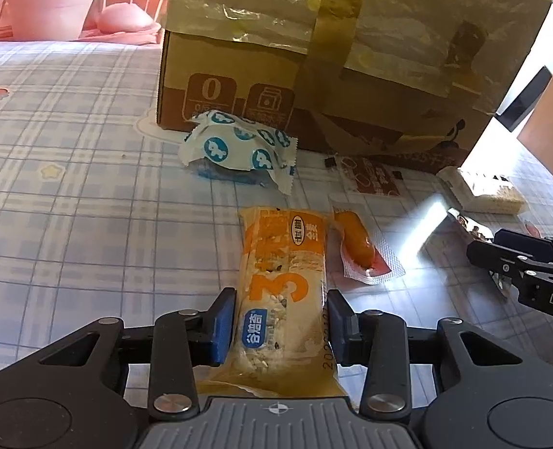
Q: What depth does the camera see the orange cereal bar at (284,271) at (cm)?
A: 14.4 cm
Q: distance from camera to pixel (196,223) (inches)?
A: 8.2 in
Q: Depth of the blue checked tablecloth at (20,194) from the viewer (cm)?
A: 18.3 cm
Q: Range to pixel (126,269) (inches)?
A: 6.9 in
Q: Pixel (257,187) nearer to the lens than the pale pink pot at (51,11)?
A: yes
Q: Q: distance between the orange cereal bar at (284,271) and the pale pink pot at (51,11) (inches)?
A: 19.8 in
